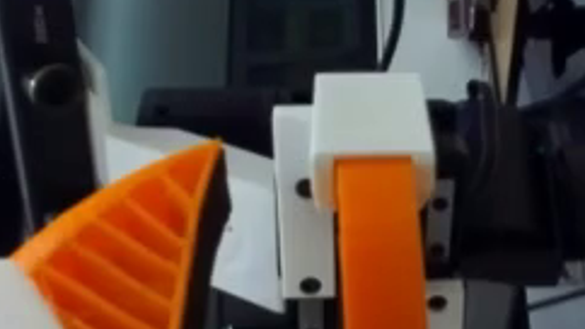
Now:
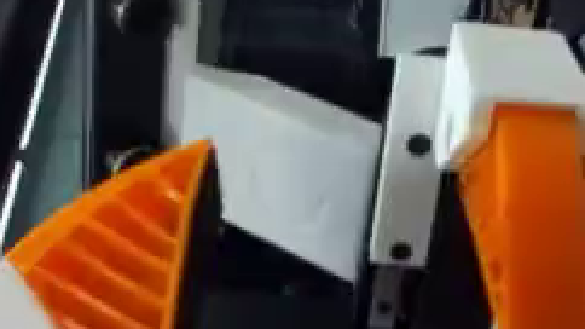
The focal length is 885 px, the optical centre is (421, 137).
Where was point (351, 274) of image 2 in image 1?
[279, 306]
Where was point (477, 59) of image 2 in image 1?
[329, 126]
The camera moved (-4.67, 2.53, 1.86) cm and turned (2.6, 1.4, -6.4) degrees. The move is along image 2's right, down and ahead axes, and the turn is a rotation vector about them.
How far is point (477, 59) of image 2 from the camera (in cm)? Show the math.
In image 1: (329, 126)
Lens distortion: small
Corrected for the turn = (329, 126) rotated by (-2.6, -1.4, 6.4) degrees = (307, 155)
Parallax in x = 307 - 477 = -170 px
Pixels from centre = 307 - 421 = -114 px
Depth = (focal length × move right - pixels from centre × move ahead) / parallax = (885 × (-4.67) - (-114) × 1.86) / (-170) = (-4132.95 - (-212.04)) / (-170) = -3920.91 / (-170) = 23.1 cm
